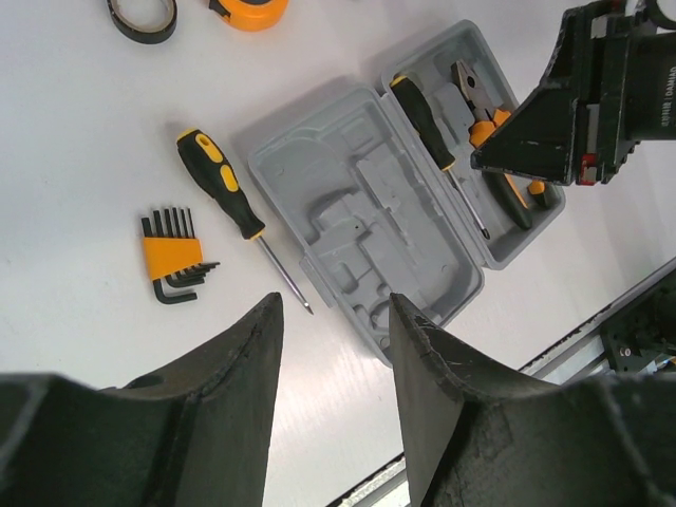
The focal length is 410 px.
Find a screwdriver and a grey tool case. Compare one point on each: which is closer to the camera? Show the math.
Screwdriver: at (203, 157), depth ≈ 26.8 cm
Grey tool case: at (378, 221), depth ≈ 33.0 cm
Compare the depths: 26.8 < 33.0
Closer to the camera: screwdriver
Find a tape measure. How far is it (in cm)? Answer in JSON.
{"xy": [243, 18], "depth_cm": 29.1}
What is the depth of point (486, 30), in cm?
39.6
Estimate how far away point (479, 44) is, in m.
0.367
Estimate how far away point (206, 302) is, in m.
0.289
